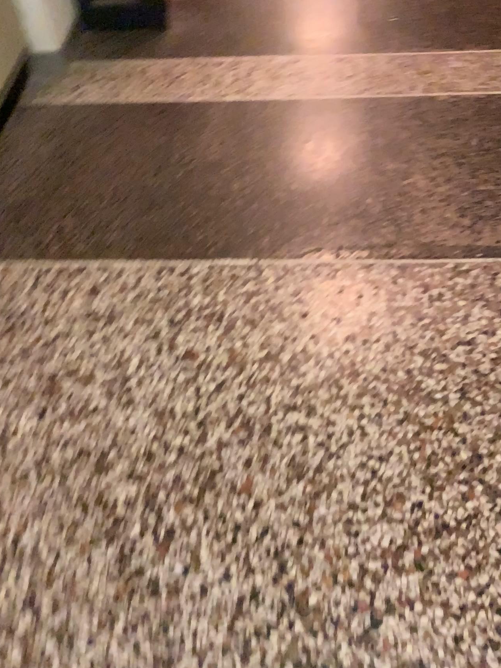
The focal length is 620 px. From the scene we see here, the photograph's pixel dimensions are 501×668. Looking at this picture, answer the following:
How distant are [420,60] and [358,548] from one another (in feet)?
5.78

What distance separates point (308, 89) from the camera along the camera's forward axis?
212cm

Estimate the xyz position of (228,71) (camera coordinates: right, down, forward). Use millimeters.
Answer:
(-78, -945, 2219)

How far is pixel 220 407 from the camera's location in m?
1.37

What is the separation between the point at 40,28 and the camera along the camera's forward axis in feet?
7.02

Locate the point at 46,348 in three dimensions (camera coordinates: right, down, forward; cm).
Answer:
(-48, 3, 148)

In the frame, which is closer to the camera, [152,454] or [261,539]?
[261,539]

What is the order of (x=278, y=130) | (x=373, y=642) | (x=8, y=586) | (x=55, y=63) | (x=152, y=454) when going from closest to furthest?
(x=373, y=642) → (x=8, y=586) → (x=152, y=454) → (x=278, y=130) → (x=55, y=63)

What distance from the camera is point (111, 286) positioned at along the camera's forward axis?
5.24 ft

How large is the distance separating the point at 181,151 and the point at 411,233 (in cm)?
76

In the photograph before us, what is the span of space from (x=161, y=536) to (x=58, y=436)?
1.06 feet

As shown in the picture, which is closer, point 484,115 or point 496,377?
point 496,377

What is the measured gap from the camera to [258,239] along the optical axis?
1.67 meters

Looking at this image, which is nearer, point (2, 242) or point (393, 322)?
point (393, 322)

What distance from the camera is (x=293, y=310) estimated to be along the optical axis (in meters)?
1.51

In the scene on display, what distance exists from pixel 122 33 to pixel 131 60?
7.9 inches

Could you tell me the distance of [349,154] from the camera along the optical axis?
6.13 feet

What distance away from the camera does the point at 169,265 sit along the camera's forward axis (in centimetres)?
163

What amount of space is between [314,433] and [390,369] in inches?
9.3

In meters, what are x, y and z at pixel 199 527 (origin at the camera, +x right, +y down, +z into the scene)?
(-0.10, 0.37, 1.20)

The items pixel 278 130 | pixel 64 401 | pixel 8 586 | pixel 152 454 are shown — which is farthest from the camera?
pixel 278 130

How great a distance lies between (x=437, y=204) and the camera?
1.71 metres

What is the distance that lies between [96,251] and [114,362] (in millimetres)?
385
